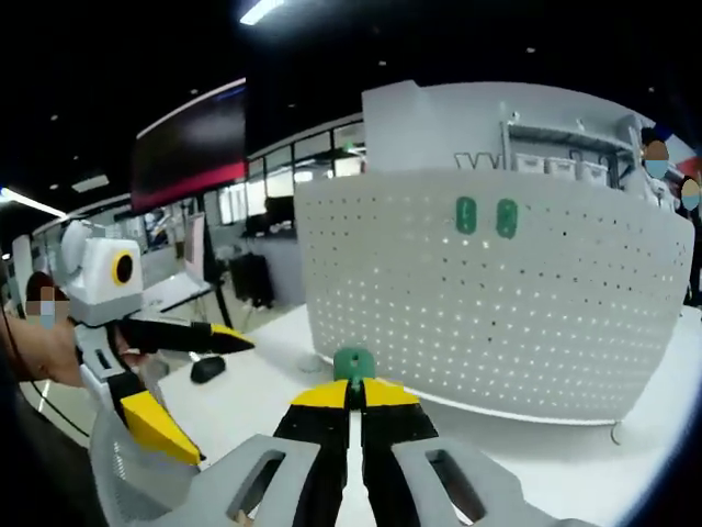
Depth estimate for the surface at column 495, row 309, please. Give it in inches. Answer in JSON. Answer: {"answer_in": 10.3}
Which of the green hook assembly at pixel column 353, row 362 and the surface at column 411, row 261 is at the greater distance from the camera? Answer in JSON. Answer: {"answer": "surface at column 411, row 261"}
What depth does the camera see the surface at column 364, row 113 at in inches? Answer in JSON. Answer: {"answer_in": 98.4}
Find the distance between the surface at column 284, row 239 and the camera. Give it in inches. Answer in JSON. Answer: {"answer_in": 97.4}
So is the surface at column 490, row 347 further from the camera than 20 in, would you say? Answer in JSON. Answer: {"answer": false}
